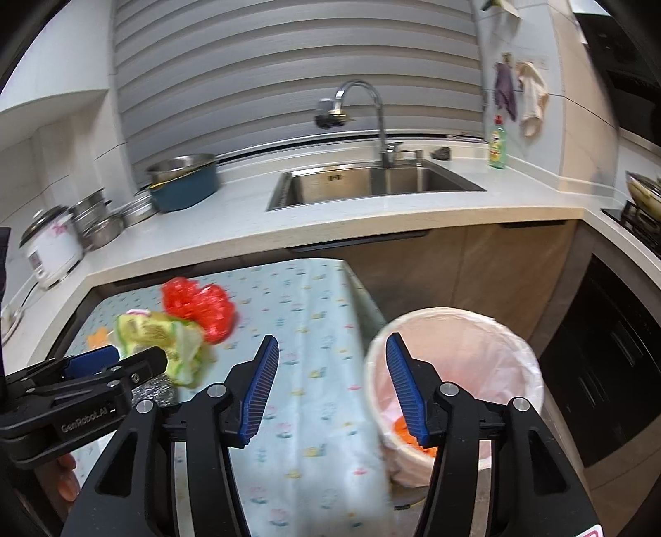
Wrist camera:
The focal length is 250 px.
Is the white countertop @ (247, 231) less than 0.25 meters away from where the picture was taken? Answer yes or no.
No

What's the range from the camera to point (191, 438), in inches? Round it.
The depth is 2 inches.

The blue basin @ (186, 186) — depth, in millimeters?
The depth is 691 millimeters.

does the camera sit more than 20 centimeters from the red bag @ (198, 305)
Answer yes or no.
Yes

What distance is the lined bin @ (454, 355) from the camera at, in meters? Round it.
Maybe 0.39 meters.

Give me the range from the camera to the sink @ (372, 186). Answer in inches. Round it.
I'd say 36 inches.

